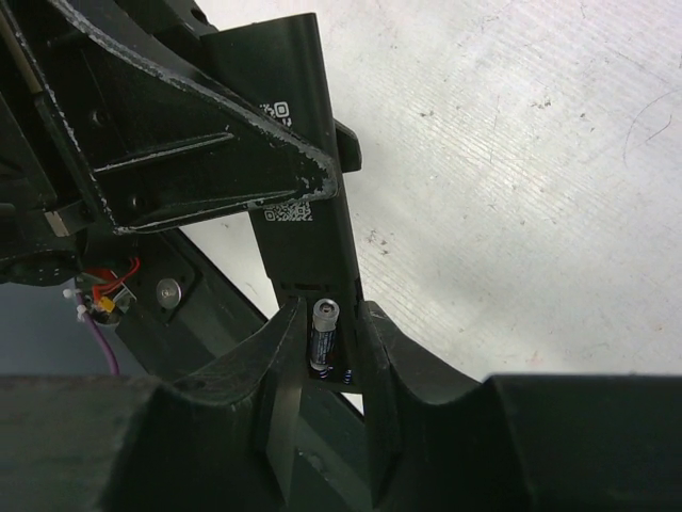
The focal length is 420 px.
- Find the distance between point x=353, y=169 and the camera.
- approximately 147 mm
- Range to point x=68, y=53?
- approximately 129 mm
- Is the distance from the camera to point x=554, y=320 smaller than the distance from the camera to point x=534, y=432?
- no
- depth of point x=113, y=166
- approximately 137 mm
